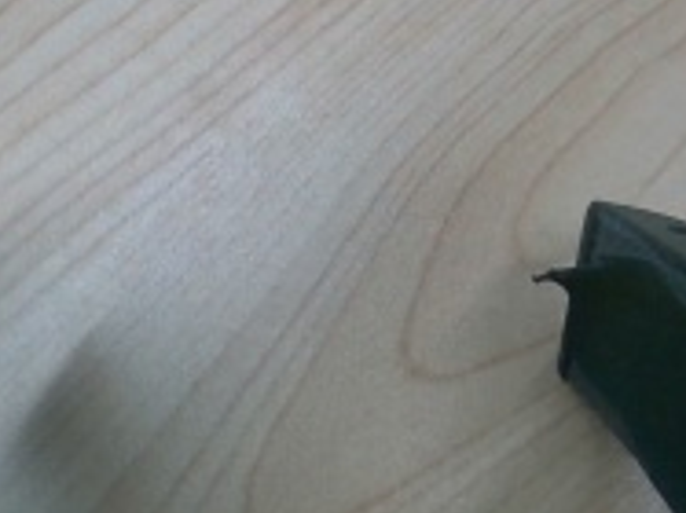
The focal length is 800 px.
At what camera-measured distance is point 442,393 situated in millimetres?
108

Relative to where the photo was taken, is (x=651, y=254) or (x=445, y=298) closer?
(x=651, y=254)

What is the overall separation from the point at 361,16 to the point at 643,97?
1.72 inches

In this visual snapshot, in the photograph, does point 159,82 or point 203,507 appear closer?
point 203,507

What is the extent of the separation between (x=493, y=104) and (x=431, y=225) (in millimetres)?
22

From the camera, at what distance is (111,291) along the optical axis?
113mm

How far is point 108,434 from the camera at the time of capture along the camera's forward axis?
10.6cm

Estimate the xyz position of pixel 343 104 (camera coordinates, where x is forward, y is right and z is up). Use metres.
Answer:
(0.124, -0.001, 0.023)

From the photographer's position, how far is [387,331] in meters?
0.11

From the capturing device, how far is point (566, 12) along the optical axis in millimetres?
130

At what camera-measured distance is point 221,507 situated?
10.3cm

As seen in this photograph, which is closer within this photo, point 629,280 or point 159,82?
point 629,280

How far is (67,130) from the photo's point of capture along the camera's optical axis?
12.3cm

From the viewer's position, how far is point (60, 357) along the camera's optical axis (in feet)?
0.36

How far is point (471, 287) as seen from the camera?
114 millimetres

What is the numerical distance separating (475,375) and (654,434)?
0.095ft

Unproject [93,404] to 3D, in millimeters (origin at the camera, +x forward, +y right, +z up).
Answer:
(107, -35, -21)

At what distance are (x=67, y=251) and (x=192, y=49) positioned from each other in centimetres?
3.9

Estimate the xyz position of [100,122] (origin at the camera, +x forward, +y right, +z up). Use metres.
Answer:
(0.124, -0.039, 0.022)

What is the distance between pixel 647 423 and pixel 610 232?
0.065ft

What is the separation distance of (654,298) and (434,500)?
0.127ft
